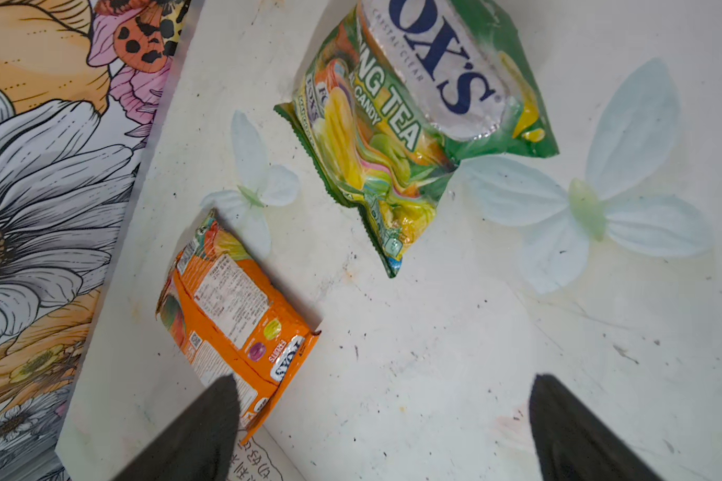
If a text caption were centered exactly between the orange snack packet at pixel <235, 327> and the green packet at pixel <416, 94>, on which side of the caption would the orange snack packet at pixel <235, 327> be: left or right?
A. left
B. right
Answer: A. left
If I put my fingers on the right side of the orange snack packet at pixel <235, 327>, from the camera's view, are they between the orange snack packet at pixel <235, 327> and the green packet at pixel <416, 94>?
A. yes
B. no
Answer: A. yes
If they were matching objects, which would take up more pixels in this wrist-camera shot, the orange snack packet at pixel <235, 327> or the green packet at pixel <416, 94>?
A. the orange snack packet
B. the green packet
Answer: B. the green packet
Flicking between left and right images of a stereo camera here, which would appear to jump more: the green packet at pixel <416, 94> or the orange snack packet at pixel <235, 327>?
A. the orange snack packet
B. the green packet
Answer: B. the green packet
